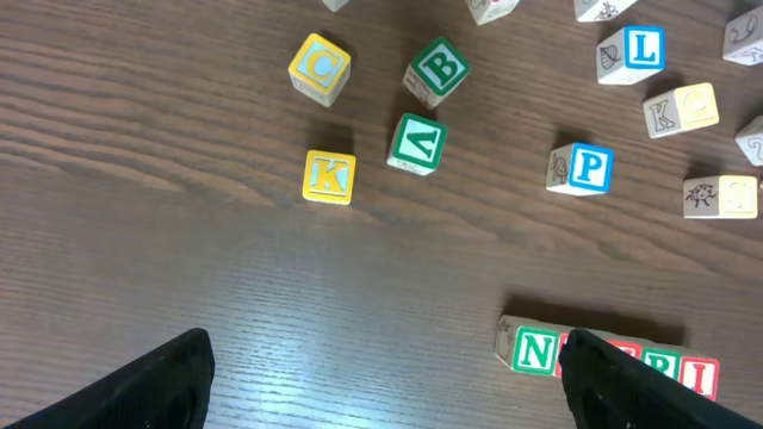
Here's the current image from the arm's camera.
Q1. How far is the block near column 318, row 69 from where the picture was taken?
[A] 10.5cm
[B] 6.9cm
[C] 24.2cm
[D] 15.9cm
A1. [C] 24.2cm

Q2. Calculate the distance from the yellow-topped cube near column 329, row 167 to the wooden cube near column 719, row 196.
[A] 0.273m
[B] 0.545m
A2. [A] 0.273m

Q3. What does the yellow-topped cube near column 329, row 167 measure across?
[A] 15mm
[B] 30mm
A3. [B] 30mm

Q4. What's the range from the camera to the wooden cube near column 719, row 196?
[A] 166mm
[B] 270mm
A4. [B] 270mm

